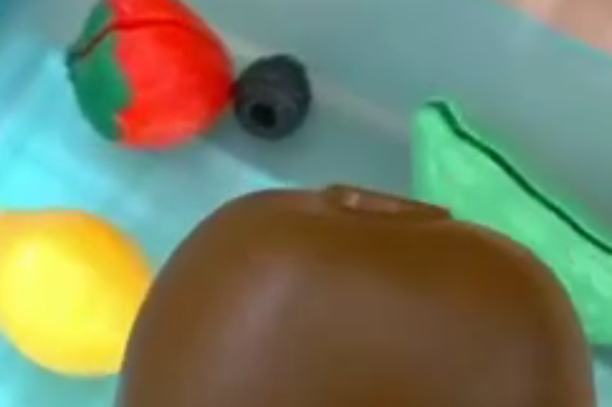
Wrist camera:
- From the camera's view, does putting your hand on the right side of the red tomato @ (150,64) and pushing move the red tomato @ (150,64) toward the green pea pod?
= no
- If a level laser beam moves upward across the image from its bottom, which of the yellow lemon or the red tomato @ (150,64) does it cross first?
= the yellow lemon
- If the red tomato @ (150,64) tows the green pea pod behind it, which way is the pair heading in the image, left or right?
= left
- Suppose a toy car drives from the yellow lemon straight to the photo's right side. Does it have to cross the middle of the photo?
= yes
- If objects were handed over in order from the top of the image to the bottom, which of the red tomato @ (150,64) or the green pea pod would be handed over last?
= the green pea pod
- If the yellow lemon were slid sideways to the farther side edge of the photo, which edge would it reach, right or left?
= right
